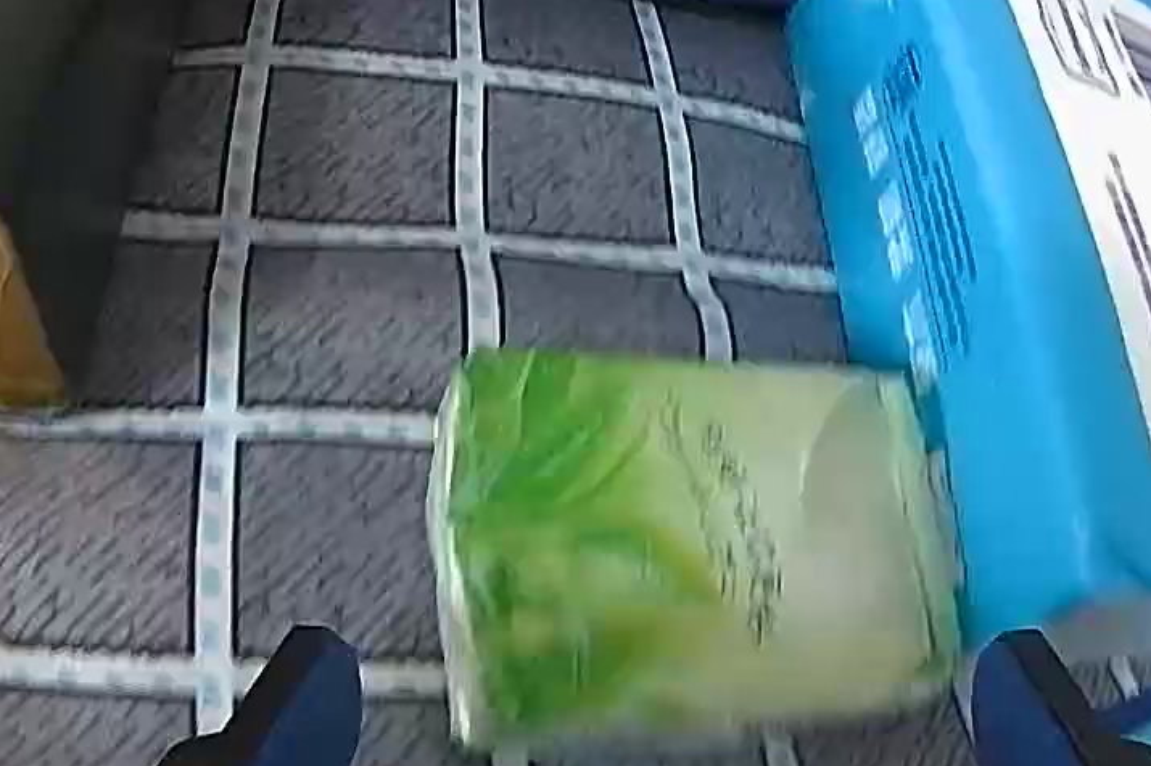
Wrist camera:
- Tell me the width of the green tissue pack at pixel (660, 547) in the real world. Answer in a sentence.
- A gripper closing on the green tissue pack at pixel (660, 547) needs an opening of about 0.054 m.
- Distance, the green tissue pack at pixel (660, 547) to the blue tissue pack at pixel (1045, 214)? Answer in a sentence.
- The vector from the green tissue pack at pixel (660, 547) to the blue tissue pack at pixel (1045, 214) has a length of 0.080 m.
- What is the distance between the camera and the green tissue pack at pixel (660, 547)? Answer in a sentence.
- Looking through the camera, the green tissue pack at pixel (660, 547) is about 0.136 m away.
